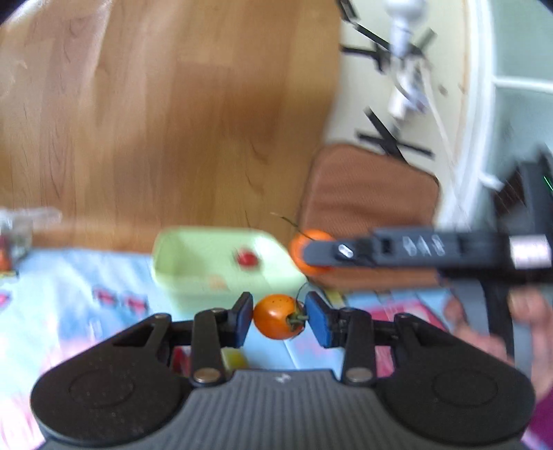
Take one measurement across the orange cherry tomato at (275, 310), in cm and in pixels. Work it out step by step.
Real span ≈ 2.6 cm
Edges: (273, 294), (280, 339)
Apparent span = √((280 - 273)² + (339 - 294)²) = 46 px
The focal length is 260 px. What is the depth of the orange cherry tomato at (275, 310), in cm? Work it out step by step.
Distance from the camera = focal length × real span / apparent span = 260 × 2.6 / 46 = 14.7 cm
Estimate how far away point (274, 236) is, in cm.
49.4
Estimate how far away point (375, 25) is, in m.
0.375
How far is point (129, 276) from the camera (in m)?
0.306
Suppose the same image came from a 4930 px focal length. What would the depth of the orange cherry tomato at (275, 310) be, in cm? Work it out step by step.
Distance from the camera = focal length × real span / apparent span = 4930 × 2.6 / 46 = 278.7 cm
